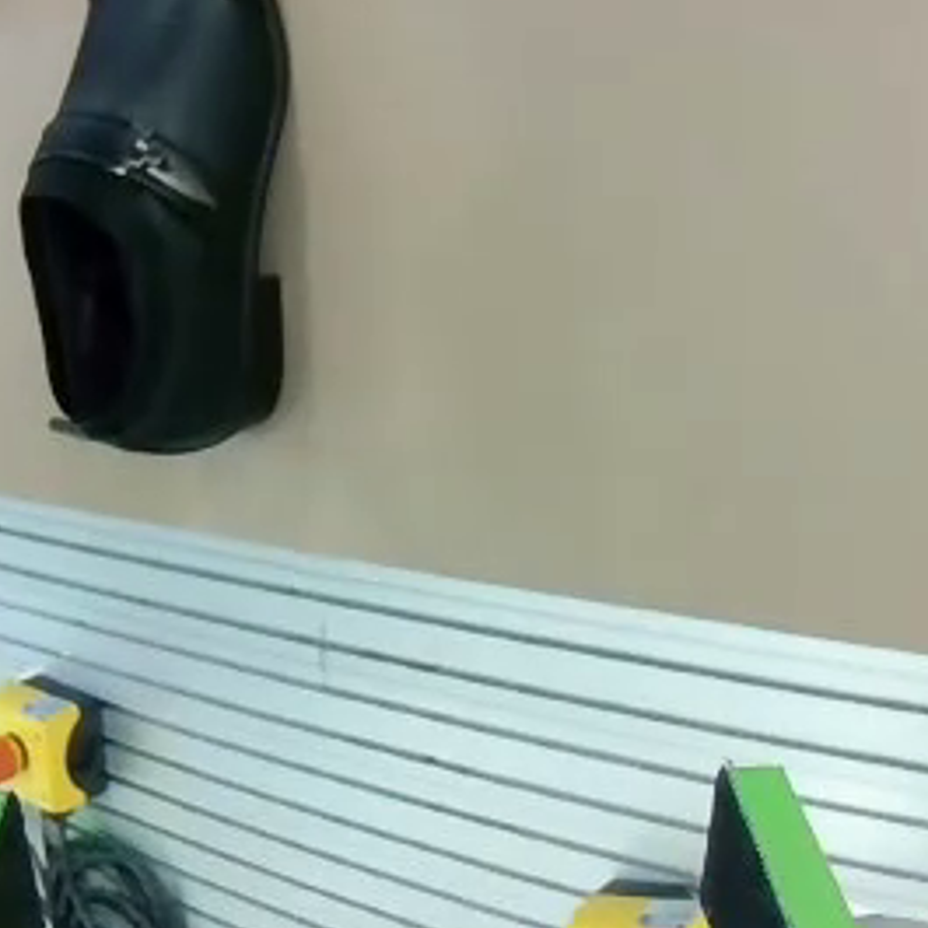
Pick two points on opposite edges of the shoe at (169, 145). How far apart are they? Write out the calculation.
Real span ≈ 9.7 cm
Edge pixels: (45, 142), (276, 148)
Span in the image = sqrt((276 - 45)^2 + (148 - 142)^2) = 231 px
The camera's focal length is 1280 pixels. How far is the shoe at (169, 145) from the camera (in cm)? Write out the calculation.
Distance = focal length * real span / span in the image = 1280 * 9.7 / 231 = 53.7 cm
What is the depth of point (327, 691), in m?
0.782
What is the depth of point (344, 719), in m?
0.778
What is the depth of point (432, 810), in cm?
74.8
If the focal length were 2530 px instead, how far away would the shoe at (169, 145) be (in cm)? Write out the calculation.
Distance = focal length * real span / span in the image = 2530 * 9.7 / 231 = 106.2 cm
